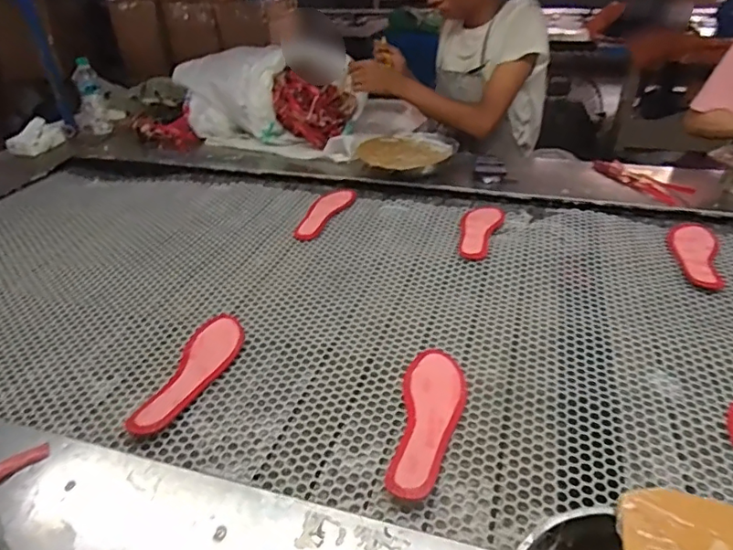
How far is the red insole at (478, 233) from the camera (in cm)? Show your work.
Endpoints: (491, 206), (464, 259)
Physical size ≈ 12.0 cm
Apparent size = √((491 − 464)² + (259 − 206)²) = 59 px
Focal length ≈ 520 px
Depth = focal length × physical size / apparent size = 520 × 12.0 / 59 = 105.8 cm
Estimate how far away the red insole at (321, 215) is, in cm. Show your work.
Endpoints: (295, 239), (349, 189)
Physical size ≈ 16.5 cm
Apparent size = √((349 − 295)² + (239 − 189)²) = 74 px
Depth = focal length × physical size / apparent size = 520 × 16.5 / 74 = 115.9 cm
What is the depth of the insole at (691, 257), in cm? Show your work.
Endpoints: (681, 223), (719, 290)
Physical size ≈ 14.1 cm
Apparent size = √((719 − 681)² + (290 − 223)²) = 77 px
Depth = focal length × physical size / apparent size = 520 × 14.1 / 77 = 95.2 cm
